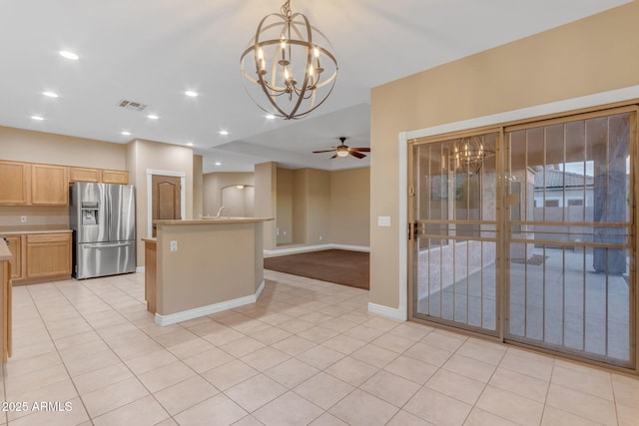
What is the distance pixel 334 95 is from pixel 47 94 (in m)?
3.73

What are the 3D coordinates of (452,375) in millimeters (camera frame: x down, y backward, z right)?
(1245, -2291, 1019)

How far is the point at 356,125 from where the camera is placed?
5.77 meters

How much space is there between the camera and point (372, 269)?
3.69 metres

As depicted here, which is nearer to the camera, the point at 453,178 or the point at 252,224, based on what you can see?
the point at 453,178

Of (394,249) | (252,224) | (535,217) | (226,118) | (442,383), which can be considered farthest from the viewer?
(226,118)

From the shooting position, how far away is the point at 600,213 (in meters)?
2.45

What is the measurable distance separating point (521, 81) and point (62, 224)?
773cm

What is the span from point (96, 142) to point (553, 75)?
7546mm

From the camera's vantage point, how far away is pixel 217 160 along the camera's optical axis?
8.87 metres

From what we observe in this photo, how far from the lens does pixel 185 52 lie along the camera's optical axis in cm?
295

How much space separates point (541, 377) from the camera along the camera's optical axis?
7.41 ft

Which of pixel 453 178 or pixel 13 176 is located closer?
pixel 453 178

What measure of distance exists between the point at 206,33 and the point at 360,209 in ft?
24.9

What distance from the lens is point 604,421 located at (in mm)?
1785

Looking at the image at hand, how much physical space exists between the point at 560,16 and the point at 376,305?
322 cm

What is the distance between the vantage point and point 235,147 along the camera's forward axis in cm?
739

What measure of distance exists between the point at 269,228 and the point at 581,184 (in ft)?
24.5

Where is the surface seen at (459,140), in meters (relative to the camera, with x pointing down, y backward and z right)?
(-0.76, -3.12, 1.46)

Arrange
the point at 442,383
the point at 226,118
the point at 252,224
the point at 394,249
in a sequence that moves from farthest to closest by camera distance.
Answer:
the point at 226,118, the point at 252,224, the point at 394,249, the point at 442,383

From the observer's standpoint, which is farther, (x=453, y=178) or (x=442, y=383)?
(x=453, y=178)

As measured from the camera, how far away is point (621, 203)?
92.9 inches

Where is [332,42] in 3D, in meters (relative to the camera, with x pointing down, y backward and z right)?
(-1.59, -2.78, 0.13)
